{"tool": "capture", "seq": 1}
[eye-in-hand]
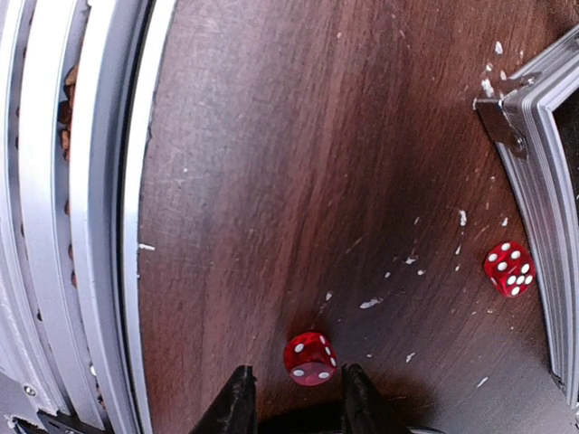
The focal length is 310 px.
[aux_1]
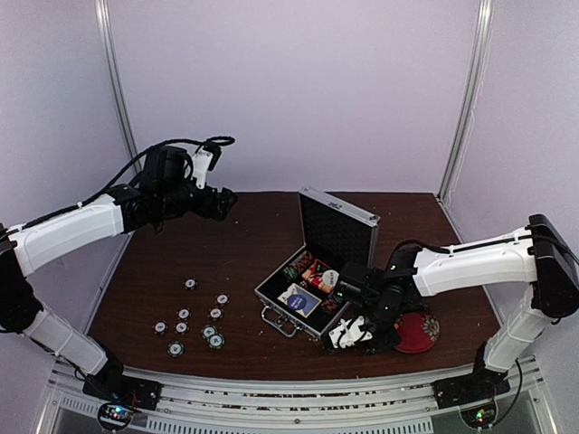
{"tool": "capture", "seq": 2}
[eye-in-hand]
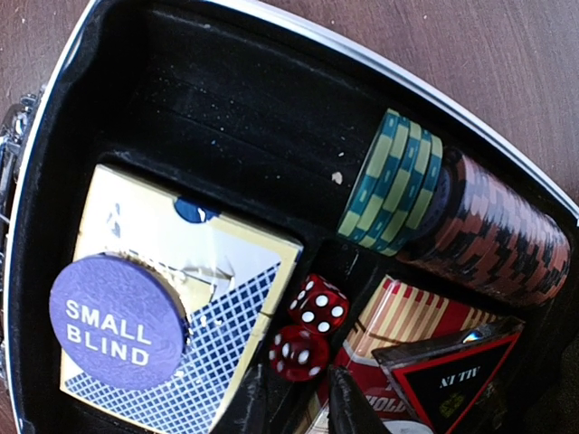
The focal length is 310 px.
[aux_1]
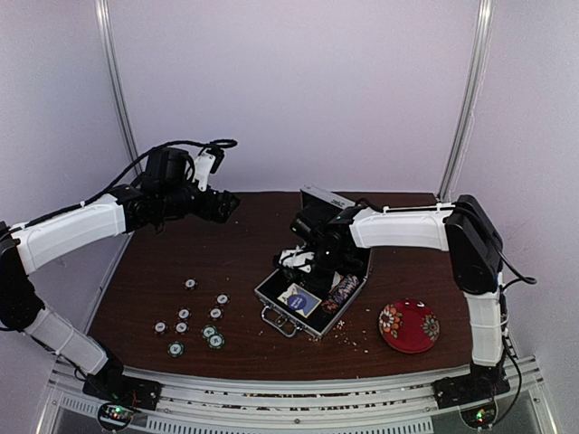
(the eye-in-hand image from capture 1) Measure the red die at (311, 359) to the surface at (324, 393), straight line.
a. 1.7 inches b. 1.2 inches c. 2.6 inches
a

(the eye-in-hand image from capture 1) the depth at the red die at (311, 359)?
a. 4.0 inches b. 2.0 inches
a

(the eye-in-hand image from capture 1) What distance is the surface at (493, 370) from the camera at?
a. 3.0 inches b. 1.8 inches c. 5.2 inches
c

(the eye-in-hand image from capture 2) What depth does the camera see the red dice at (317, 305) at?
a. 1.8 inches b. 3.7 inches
b

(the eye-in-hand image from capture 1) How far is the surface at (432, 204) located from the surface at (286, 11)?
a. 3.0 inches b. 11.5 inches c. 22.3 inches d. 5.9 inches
a

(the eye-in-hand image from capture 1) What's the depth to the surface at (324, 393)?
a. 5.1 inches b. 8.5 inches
a

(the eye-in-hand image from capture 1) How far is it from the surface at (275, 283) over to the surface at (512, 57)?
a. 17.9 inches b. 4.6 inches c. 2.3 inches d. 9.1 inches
b

